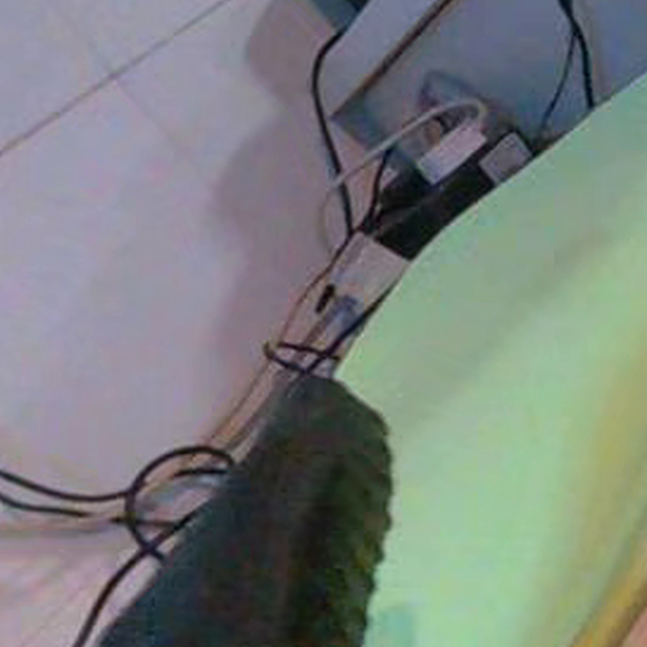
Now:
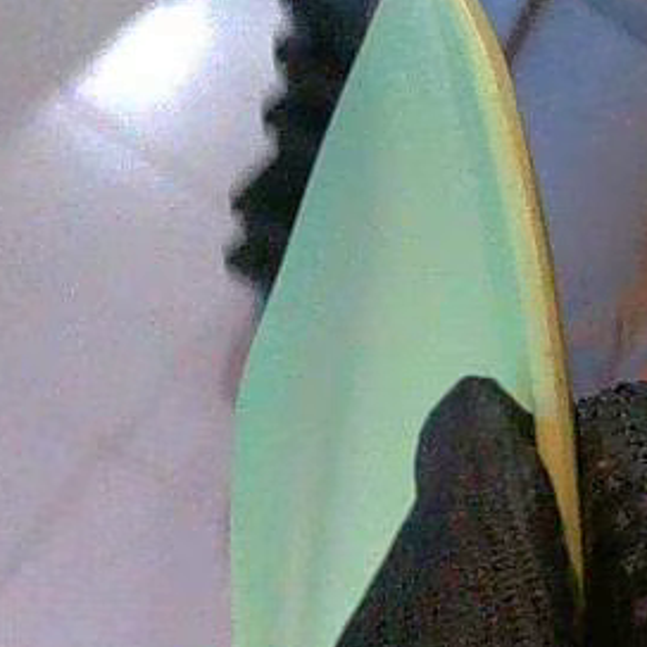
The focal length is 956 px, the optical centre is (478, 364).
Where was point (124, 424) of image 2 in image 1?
[136, 52]
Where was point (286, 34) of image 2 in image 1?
out of view
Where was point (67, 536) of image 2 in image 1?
[52, 148]
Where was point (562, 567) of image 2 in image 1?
on the gripper
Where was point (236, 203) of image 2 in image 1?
out of view
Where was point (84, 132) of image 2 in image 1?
out of view
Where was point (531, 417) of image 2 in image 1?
on the gripper
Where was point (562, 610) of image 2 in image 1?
on the gripper
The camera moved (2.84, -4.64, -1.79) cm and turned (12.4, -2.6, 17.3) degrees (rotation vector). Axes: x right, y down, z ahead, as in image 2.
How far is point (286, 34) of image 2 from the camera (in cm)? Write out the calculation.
Same point in image 1: out of view, so can't triangulate
Depth ≈ 64.4 cm
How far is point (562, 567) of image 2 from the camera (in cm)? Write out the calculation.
Same point in image 1: it moves with the camera, so can't triangulate
Depth ≈ 7.0 cm
